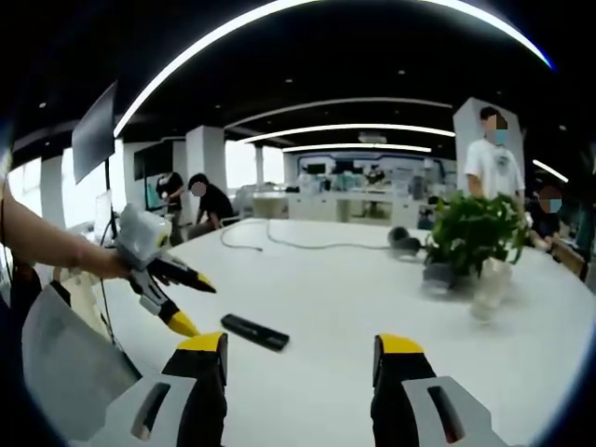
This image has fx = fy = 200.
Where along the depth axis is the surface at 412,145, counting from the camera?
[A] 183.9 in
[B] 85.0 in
A
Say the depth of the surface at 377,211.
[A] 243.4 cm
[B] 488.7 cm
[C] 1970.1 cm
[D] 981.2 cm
B
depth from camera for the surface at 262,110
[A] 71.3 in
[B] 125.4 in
B
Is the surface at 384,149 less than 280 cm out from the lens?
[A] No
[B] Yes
A
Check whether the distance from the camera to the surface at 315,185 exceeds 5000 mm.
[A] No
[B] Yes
A
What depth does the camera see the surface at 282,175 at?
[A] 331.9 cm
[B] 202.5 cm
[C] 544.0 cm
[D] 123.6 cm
C
